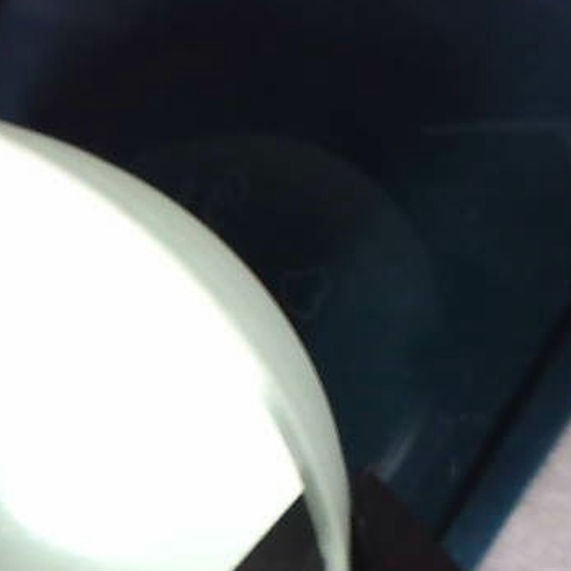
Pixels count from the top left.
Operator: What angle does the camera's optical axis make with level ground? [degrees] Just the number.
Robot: 72
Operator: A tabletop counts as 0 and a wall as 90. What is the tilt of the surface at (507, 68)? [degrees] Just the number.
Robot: 2
